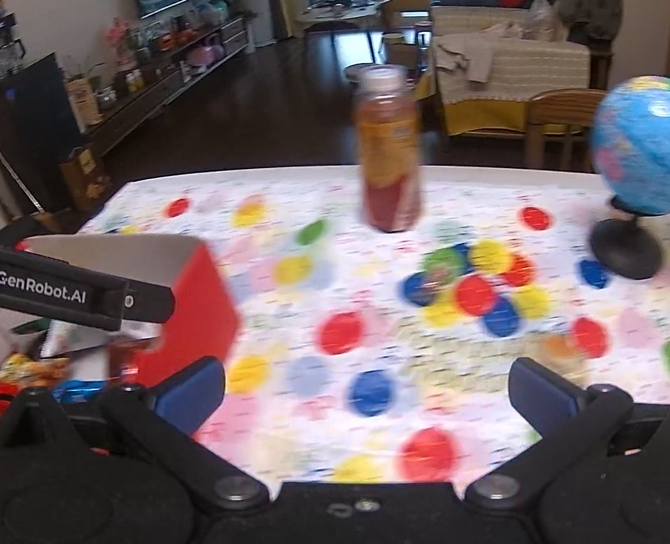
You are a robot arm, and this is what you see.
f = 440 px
**Question:** Need to know how much deeper the point at (271, 137) is than the point at (282, 405).
Options: 7.0 ft | 4.1 ft
**Answer:** 7.0 ft

**Question:** What's the camera depth reading for the point at (541, 37)?
Options: 2.8 ft | 5.3 ft
**Answer:** 5.3 ft

**Question:** At what distance from the camera does the point at (426, 140) appear?
Options: 7.0 ft | 10.2 ft | 4.8 ft
**Answer:** 7.0 ft

**Question:** Is it the point at (350, 25) or the point at (77, 313) that's closer to the camera?
Options: the point at (350, 25) | the point at (77, 313)
**Answer:** the point at (77, 313)

